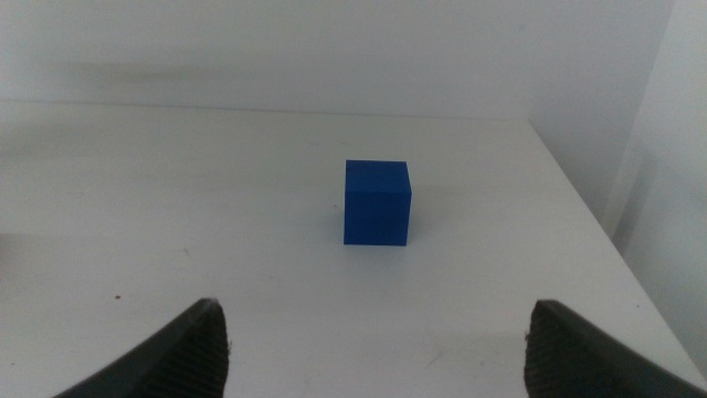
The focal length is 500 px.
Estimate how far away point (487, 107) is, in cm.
63.4
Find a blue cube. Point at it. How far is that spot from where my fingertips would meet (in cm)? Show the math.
Where the fingertips would meet: at (377, 336), depth ≈ 11.9 cm
Blue cube: at (379, 191), depth ≈ 37.4 cm
Ahead = object depth - fingertip depth = 37.4 - 11.9 = 25.5 cm
Right of the fingertips ≈ 1.8 cm
Down from the fingertips ≈ -3.9 cm
Straight-line distance = sqrt(ahead^2 + right^2 + down^2) = sqrt(25.5^2 + 1.8^2 + (-3.9)^2) = 25.9 cm
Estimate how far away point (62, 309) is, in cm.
33.1
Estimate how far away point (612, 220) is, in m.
0.676
